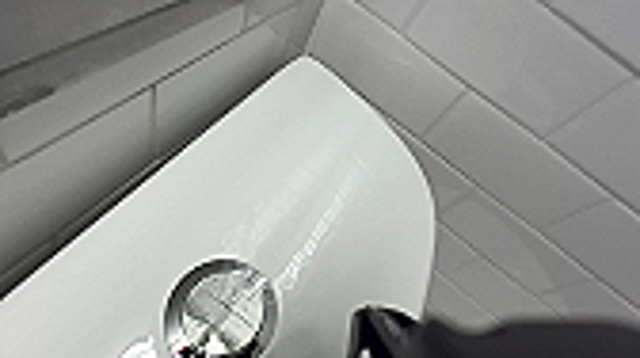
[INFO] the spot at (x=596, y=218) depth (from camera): 31.8 centimetres
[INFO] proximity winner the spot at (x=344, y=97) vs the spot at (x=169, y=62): The spot at (x=169, y=62)
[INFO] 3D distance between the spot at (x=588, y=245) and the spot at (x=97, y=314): 42.1 centimetres
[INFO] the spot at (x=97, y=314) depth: 19.3 centimetres
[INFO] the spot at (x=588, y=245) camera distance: 33.7 centimetres
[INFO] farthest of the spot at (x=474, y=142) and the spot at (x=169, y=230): The spot at (x=474, y=142)
